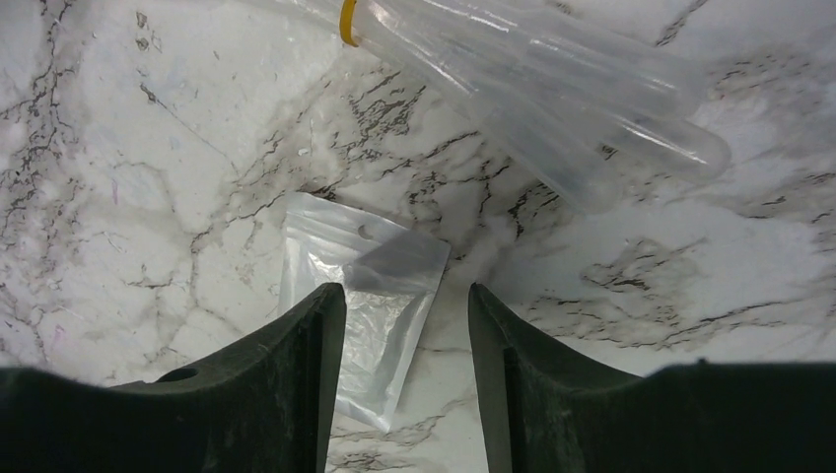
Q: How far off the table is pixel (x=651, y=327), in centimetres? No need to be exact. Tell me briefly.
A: Relative to the table, the height of pixel (x=651, y=327) is 0 centimetres.
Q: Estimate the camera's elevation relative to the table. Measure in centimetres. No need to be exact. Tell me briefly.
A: The lens's height over the table is 13 centimetres.
